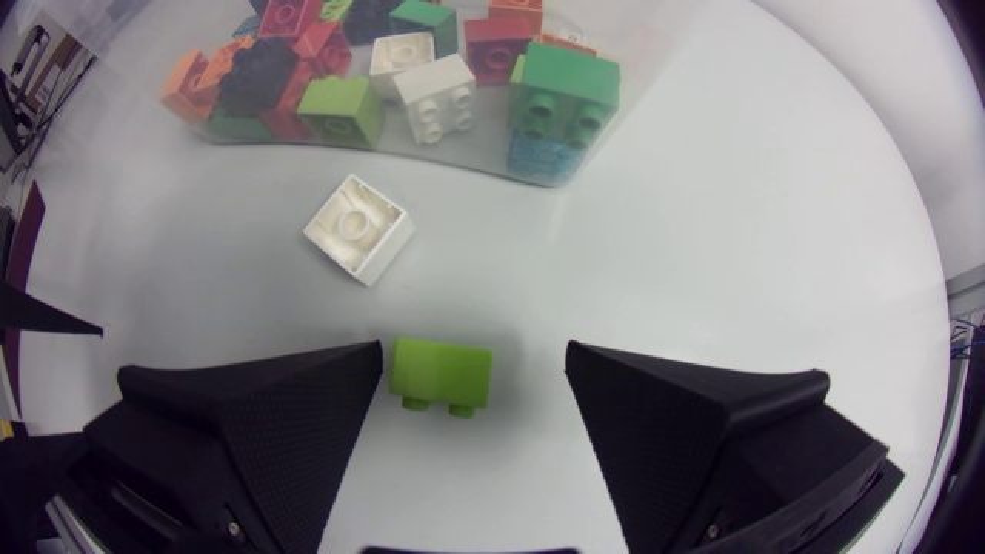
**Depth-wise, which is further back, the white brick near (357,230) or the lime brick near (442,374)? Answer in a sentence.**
Comparing the white brick near (357,230) with the lime brick near (442,374), the object at greater depth is the white brick.

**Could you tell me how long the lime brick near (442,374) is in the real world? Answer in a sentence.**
Tip to tip, the lime brick near (442,374) measures about 0.031m.

